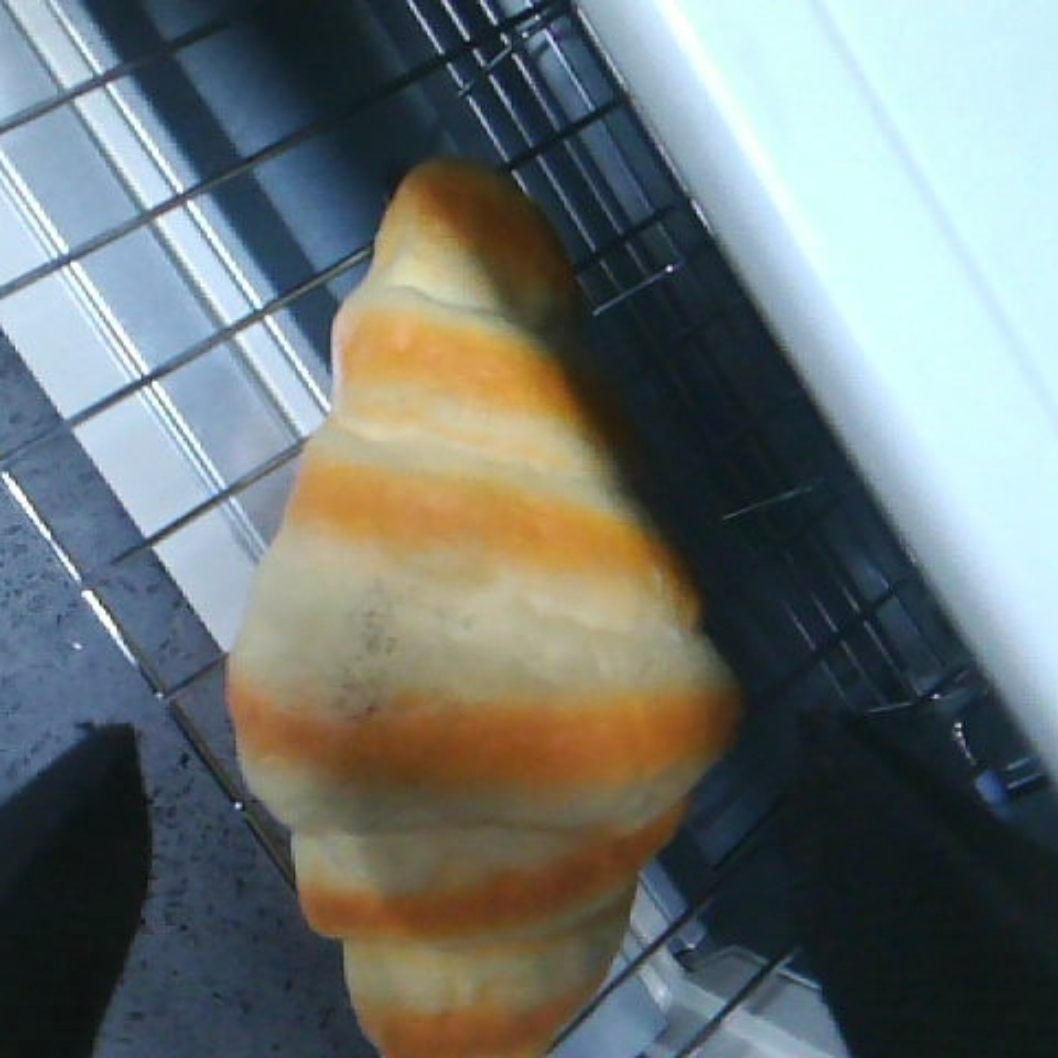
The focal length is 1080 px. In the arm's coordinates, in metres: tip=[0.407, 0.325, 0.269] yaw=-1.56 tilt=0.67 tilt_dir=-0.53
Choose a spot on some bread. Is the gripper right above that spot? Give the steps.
Bread: at (483, 699)
Spot straight below the gripper: (402, 787)
Offset right in the picture ≈ 0.010 m
Offset up in the picture ≈ 0.011 m
Picture right, in the arm's axes = (cos(yaw), sin(yaw)) = (cos(-1.56), sin(-1.56)) = (0.011, -1.000)
Picture up, in the arm's axes = (-sin(yaw), cos(yaw)) = (1.000, 0.011)
Move = offset right × picture right + offset up × picture up = 0.010 × (0.011, -1.000) + 0.011 × (1.000, 0.011) = (0.011, -0.010) m
Target = tip + move = (0.407, 0.325) + (0.011, -0.010) = (0.418, 0.315) m
Distance to move = √(0.011² + (-0.010)²) = 0.015 m
Lined up (within 0.02 m)? 0.015 < 0.02, so yes
